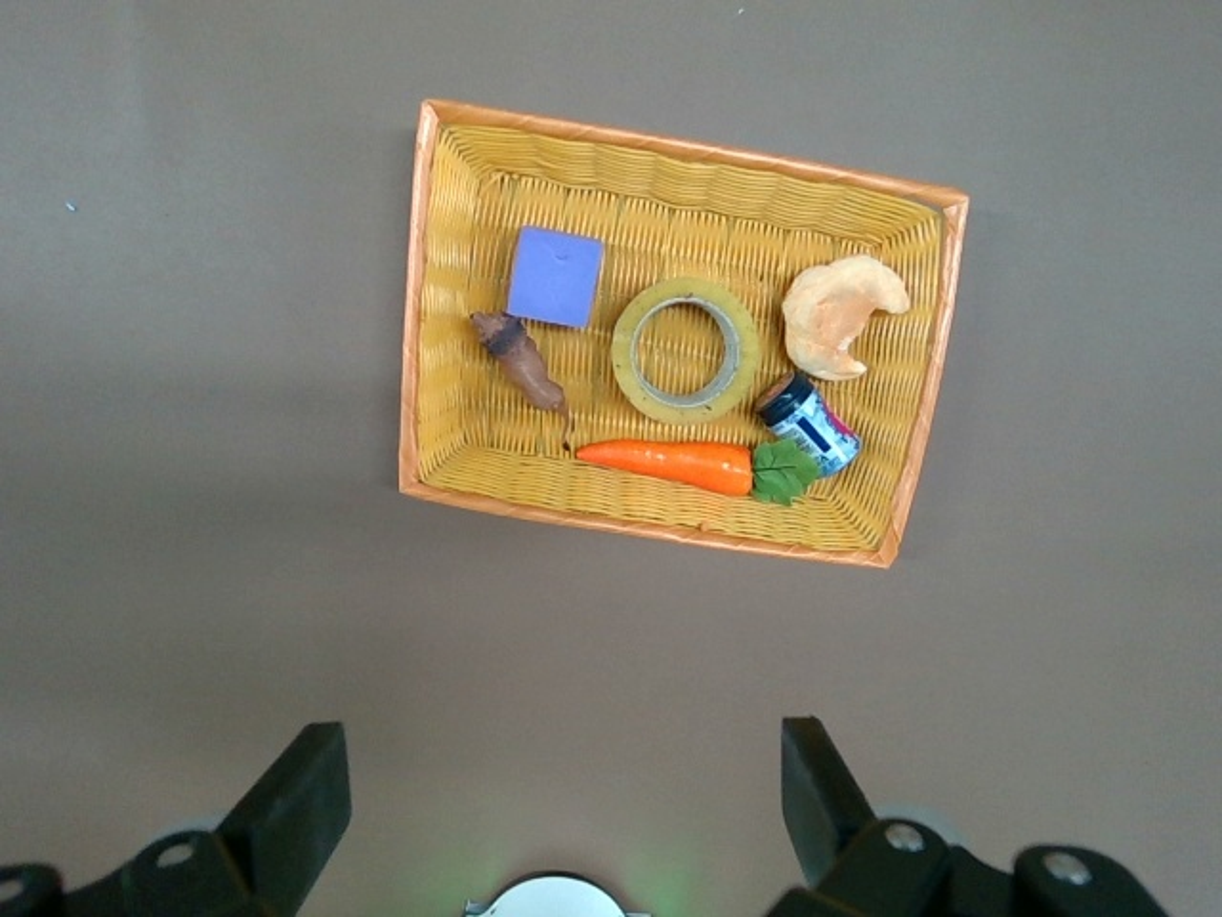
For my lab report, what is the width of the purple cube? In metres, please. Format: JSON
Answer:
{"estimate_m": 0.061}
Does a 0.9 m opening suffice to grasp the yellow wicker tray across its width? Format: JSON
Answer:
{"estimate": true}
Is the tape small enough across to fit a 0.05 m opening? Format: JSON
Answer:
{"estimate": false}
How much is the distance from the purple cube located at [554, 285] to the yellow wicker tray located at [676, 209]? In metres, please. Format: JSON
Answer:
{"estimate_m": 0.125}
